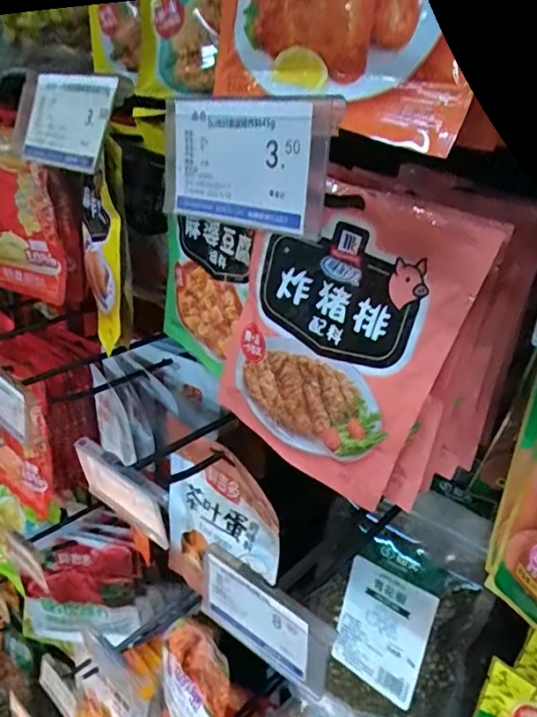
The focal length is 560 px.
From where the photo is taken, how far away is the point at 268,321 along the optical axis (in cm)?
30.3

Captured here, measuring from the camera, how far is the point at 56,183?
468mm

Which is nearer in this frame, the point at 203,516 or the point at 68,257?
the point at 203,516

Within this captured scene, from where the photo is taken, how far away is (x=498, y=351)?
0.992ft

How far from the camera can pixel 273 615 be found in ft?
0.878

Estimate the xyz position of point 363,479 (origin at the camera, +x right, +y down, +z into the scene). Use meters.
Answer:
(0.051, 0.065, 0.300)

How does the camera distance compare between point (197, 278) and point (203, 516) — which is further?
point (203, 516)

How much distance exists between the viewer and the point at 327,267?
0.907ft

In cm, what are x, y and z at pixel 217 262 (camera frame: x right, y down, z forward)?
(-3.4, -6.4, 37.0)

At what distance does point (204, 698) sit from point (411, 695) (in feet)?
0.799

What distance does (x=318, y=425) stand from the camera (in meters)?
0.302

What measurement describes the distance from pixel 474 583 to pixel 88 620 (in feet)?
1.548

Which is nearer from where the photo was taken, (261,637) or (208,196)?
(208,196)

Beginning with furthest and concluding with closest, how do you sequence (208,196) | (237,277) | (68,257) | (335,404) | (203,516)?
(68,257) → (203,516) → (237,277) → (335,404) → (208,196)

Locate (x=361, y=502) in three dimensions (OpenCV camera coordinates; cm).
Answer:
(5.2, 8.0, 30.9)

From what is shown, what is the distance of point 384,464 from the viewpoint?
290 mm

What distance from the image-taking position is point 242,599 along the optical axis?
0.282m

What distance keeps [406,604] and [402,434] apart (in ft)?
0.648

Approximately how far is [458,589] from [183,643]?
0.317m

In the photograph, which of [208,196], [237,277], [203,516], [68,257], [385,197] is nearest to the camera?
[208,196]

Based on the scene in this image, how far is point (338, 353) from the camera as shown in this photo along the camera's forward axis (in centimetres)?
28.1

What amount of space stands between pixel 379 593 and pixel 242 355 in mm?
228
